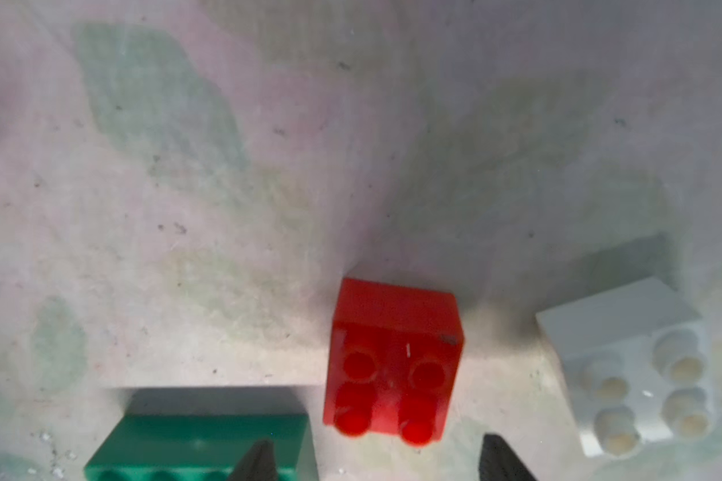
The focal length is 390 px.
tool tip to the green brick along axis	1.0 centimeters
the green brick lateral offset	Left by 6.1 centimeters
